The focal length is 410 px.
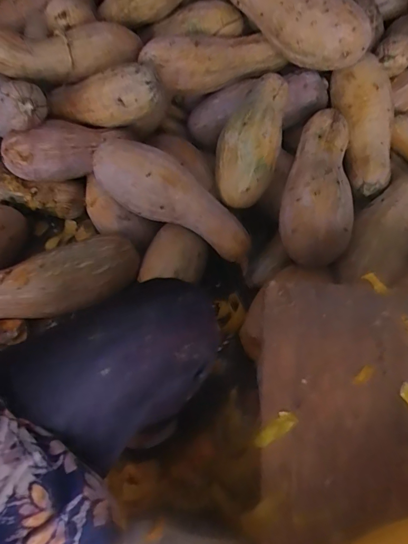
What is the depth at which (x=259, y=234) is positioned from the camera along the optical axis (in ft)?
3.243

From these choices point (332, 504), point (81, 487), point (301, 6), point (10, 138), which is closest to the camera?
point (81, 487)

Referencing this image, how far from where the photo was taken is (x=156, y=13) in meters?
0.922

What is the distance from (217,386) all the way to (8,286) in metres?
0.457

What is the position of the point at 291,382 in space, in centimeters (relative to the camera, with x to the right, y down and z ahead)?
(10.0, 12.6, 46.9)

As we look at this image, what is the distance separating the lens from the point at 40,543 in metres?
0.321

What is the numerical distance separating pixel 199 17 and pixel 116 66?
0.232 metres

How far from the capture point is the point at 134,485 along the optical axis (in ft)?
2.343

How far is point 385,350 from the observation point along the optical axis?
48.8 centimetres

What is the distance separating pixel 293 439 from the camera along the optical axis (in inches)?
17.59

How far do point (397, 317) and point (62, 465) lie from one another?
40.8 cm

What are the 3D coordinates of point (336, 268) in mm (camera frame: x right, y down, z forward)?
(253, -8, 783)

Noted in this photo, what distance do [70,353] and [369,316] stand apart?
352mm

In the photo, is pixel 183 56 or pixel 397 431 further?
pixel 183 56

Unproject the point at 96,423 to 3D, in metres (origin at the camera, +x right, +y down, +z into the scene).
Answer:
(-0.099, 0.140, 0.378)

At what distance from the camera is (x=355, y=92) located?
871mm

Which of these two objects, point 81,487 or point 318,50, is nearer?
point 81,487

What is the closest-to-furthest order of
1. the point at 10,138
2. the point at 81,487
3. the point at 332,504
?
the point at 81,487 < the point at 332,504 < the point at 10,138

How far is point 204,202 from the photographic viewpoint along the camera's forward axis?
0.810 metres

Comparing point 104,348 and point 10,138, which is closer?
point 104,348

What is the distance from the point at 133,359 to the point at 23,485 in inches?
5.09

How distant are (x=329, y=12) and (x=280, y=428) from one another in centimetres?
76.1

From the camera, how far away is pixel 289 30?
807mm
